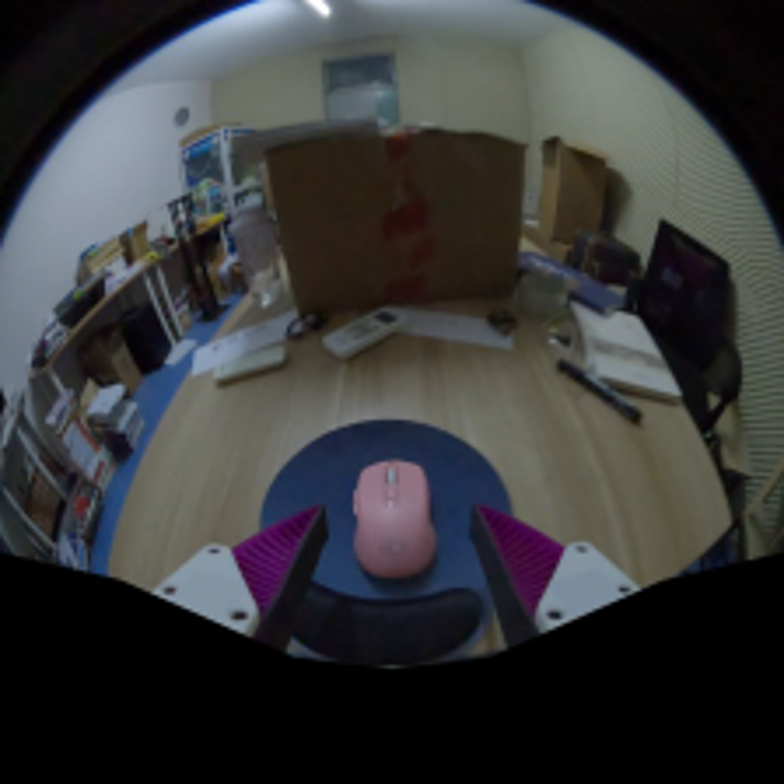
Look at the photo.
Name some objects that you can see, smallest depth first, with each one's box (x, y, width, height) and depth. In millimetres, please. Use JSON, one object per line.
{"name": "pink computer mouse", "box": [354, 458, 84, 120], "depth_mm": 201}
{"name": "dark blue mouse pad", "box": [262, 420, 249, 189], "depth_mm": 290}
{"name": "black pen", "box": [556, 360, 84, 64], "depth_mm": 367}
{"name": "open notebook", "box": [570, 301, 112, 101], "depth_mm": 389}
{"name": "cardboard box", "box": [266, 130, 259, 182], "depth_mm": 425}
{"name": "white remote control", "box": [214, 343, 73, 42], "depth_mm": 427}
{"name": "white remote control", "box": [322, 308, 80, 52], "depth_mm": 460}
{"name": "white paper sheet", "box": [396, 308, 118, 42], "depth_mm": 485}
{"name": "white paper sheet", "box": [192, 312, 106, 62], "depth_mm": 497}
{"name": "cardboard box", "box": [539, 136, 67, 109], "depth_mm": 1396}
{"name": "cardboard box", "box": [522, 220, 48, 42], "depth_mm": 2046}

